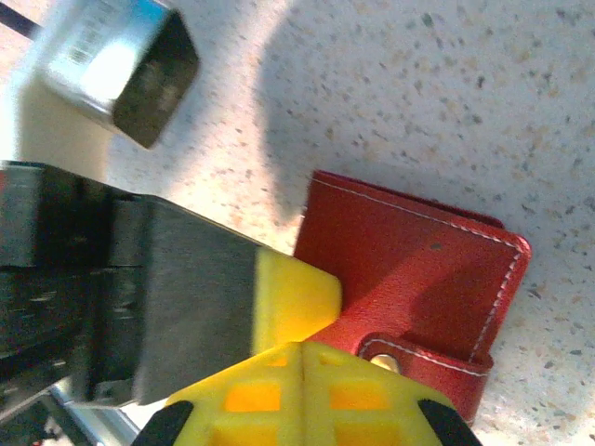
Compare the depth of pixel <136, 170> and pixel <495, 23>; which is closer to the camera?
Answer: Pixel <495, 23>.
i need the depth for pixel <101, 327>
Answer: 10.9 cm.
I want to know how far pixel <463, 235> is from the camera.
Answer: 10.8 cm.
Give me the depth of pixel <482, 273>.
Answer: 10.5 cm.
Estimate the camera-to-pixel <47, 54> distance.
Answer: 10.3 cm.
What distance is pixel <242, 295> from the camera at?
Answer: 10.5 cm.
